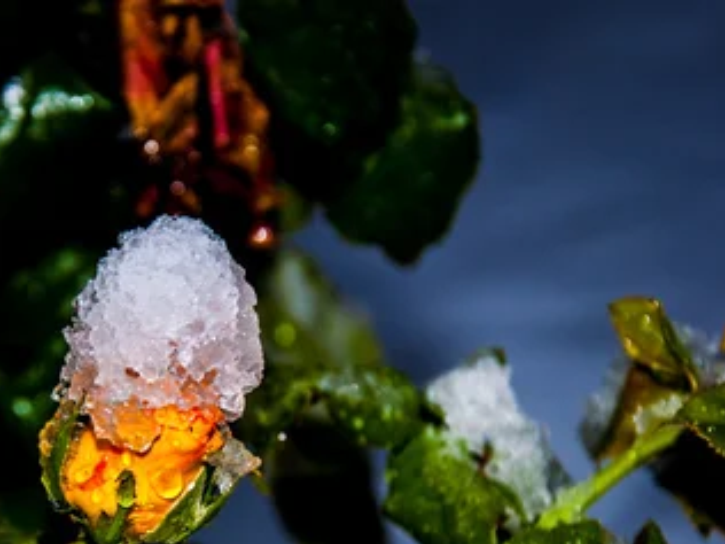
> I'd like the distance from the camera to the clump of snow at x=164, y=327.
29.1 centimetres
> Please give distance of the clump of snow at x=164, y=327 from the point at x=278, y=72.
11.4 centimetres
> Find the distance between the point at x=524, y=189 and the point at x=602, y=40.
4.0 centimetres
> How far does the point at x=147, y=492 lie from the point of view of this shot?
28.8 centimetres
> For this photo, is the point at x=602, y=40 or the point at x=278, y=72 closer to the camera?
the point at x=278, y=72
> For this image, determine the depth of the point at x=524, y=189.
49.6 centimetres
